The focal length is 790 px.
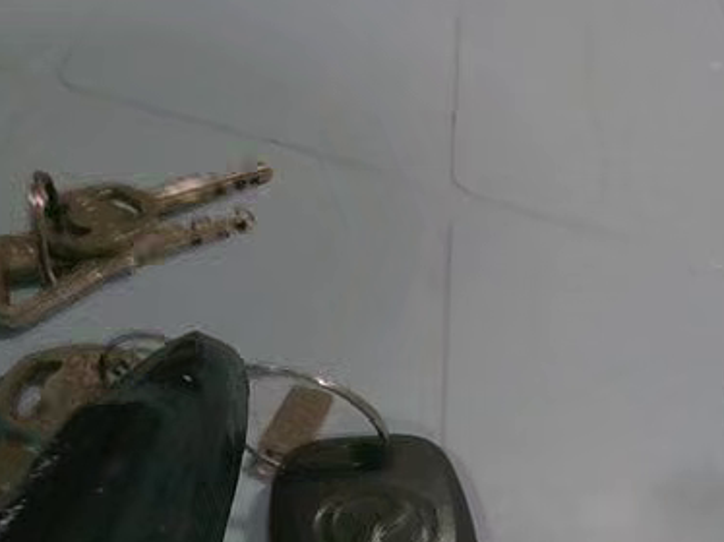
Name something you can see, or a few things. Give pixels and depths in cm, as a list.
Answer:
- black-headed key (374, 525): 12.1 cm

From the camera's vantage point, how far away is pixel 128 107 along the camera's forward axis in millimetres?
200

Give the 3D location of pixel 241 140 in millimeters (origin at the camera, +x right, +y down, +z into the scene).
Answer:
(-29, -31, 197)

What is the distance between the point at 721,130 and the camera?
0.233m

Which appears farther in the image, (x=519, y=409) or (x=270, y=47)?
(x=270, y=47)

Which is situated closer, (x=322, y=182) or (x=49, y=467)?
(x=49, y=467)

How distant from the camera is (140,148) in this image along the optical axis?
189mm

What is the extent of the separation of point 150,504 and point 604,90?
20.8 centimetres

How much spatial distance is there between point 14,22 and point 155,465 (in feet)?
0.598

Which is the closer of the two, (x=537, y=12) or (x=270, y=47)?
(x=270, y=47)

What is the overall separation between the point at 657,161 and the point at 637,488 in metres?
0.110

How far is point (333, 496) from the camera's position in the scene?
0.125 meters

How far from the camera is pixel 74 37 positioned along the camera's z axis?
218 millimetres

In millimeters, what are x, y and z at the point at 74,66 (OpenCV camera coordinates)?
(-72, -51, 209)

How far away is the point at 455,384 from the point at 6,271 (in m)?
0.086

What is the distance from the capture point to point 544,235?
0.612 feet

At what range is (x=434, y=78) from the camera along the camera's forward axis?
9.06 inches

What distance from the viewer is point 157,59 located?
21.7 cm
